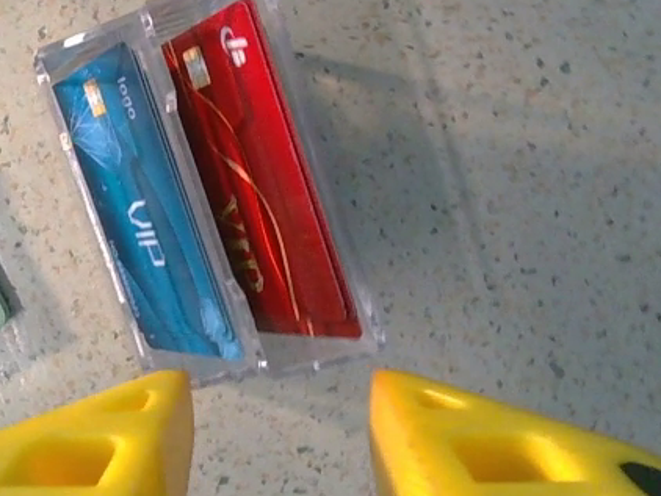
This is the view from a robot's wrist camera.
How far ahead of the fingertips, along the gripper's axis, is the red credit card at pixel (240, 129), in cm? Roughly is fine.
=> 8 centimetres.
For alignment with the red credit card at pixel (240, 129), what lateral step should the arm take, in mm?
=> Left: 10 millimetres.
